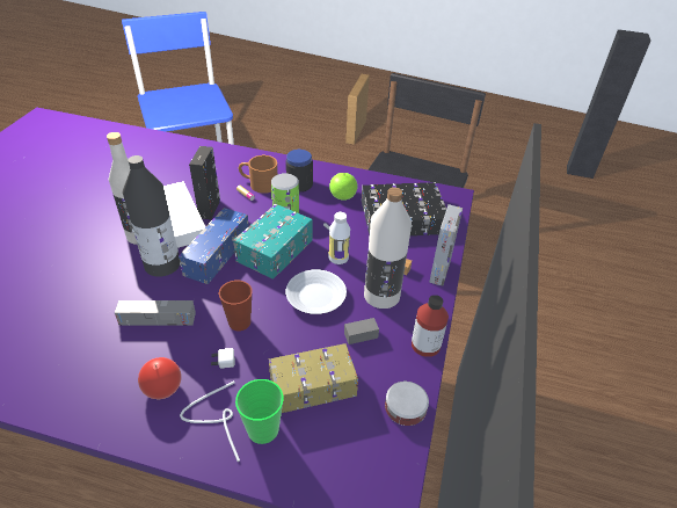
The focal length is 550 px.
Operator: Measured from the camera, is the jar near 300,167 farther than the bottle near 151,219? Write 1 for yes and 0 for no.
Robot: 1
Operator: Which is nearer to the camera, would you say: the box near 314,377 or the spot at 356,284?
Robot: the box near 314,377
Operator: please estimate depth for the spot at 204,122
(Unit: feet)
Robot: 9.3 feet
